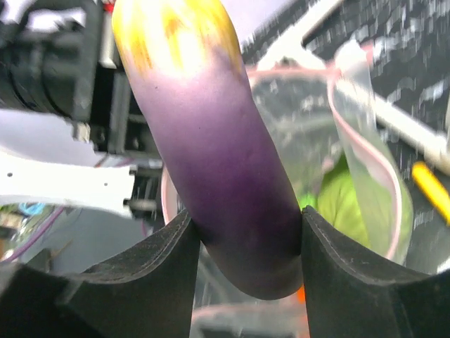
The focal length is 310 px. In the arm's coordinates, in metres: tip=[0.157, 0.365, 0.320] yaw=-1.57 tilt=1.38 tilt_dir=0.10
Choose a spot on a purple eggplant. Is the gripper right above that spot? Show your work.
Purple eggplant: pixel (216, 154)
Spot straight below the gripper: (251, 211)
Gap right in the picture ≈ 0.014 m, after correcting for the viewing angle (in raw pixels, the point is left of the landing spot)
Gap up in the picture ≈ 0.001 m
Picture right, in the arm's axes = (cos(yaw), sin(yaw)) = (cos(-1.57), sin(-1.57)) = (0.001, -1.000)
Picture up, in the arm's axes = (-sin(yaw), cos(yaw)) = (1.000, 0.001)
Move = gap right · picture right + gap up · picture up = 0.014 · (0.001, -1.000) + 0.001 · (1.000, 0.001) = (0.001, -0.014) m
New position = tip + move = (0.157, 0.365) + (0.001, -0.014) = (0.158, 0.351) m
Length of the move = √(0.001² + (-0.014)²) = 0.014 m
Lined up (within 0.02 m)? 0.014 < 0.02, so yes
